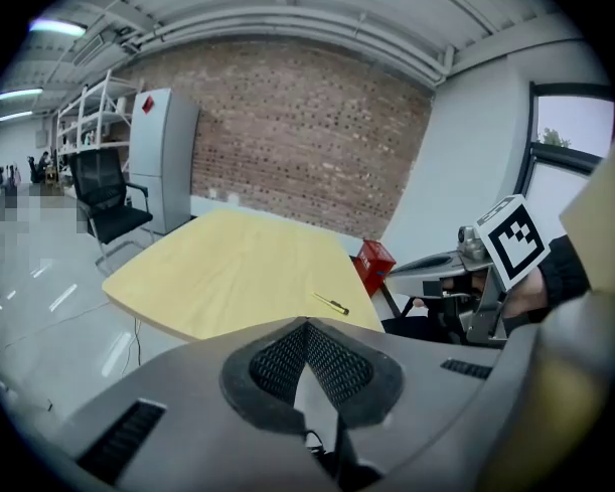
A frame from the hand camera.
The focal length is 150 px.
In this picture, how far from the camera is the point at (267, 113)? No need to be exact. Approximately 124 cm.
is the point at (362, 225) more distant from the lens than the point at (350, 292) Yes.
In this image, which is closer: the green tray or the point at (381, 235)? I don't see any green tray in this image.
How far back from the lens is the red crate? No need to be exact. Roughly 117 cm from the viewpoint.
